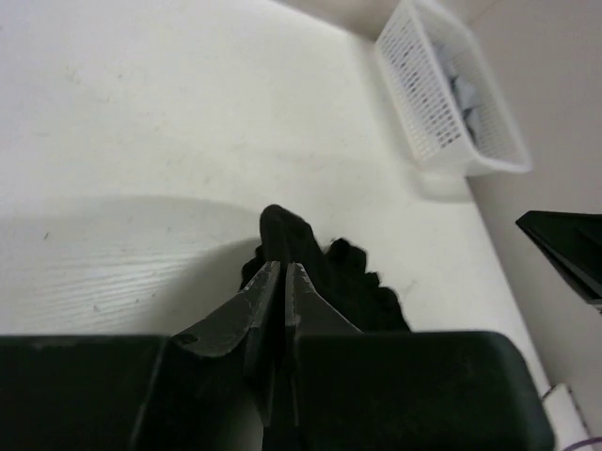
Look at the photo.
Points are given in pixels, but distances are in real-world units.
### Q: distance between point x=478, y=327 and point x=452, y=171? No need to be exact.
Approximately 11 inches

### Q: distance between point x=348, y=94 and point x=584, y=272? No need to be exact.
Approximately 17 inches

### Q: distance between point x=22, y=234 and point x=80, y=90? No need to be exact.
Approximately 6 inches

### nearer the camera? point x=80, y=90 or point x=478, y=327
Point x=80, y=90

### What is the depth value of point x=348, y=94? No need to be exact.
Approximately 23 inches

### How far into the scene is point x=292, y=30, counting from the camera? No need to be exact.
Approximately 22 inches

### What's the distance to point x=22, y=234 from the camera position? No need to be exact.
Approximately 10 inches

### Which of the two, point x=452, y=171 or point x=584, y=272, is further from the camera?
Point x=452, y=171

